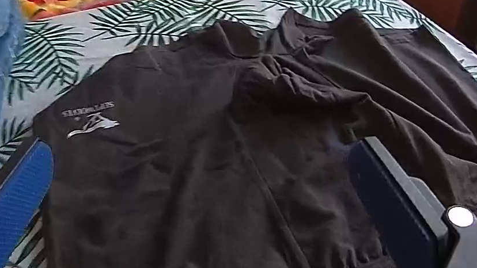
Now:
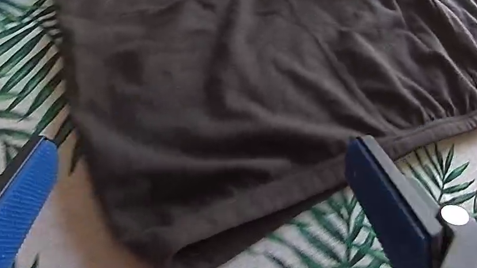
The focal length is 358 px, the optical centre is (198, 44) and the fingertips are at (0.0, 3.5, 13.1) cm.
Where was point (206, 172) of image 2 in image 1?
out of view
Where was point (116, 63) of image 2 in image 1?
[83, 225]
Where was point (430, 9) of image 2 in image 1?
[392, 132]
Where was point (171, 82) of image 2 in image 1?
[126, 243]
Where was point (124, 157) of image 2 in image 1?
out of view
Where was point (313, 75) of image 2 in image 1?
[251, 232]
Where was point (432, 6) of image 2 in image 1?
[394, 128]
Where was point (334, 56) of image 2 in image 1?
[277, 206]
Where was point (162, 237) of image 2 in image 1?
out of view
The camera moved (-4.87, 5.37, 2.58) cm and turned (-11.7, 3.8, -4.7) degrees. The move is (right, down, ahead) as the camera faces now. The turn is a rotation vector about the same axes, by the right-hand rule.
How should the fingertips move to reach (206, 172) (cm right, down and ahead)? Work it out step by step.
In image 1: out of view, so can't triangulate
Depth ≈ 13.6 cm
Right of the camera ≈ 0.3 cm
Down from the camera ≈ 5.1 cm
Offset = (right, down, depth) - fingertips = (0.3, 5.1, 13.6) - (0.0, 3.5, 13.1) = (0.3, 1.6, 0.5) cm
Between the fingers? maybe
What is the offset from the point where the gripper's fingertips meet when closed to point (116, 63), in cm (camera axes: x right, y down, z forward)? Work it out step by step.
In image 1: (83, 225)
Lens distortion: too large to triangulate
Depth ≈ 17.4 cm
Right of the camera = (x - centre x) × depth / focal length = (116 - 198) × 17.4 / 358 = -4.0 cm
Down from the camera = (y - centre y) × depth / focal length = (63 - 44) × 17.4 / 358 = 0.9 cm
Offset = (right, down, depth) - fingertips = (-4.0, 0.9, 17.4) - (0.0, 3.5, 13.1) = (-4.0, -2.6, 4.3) cm
Between the fingers? no
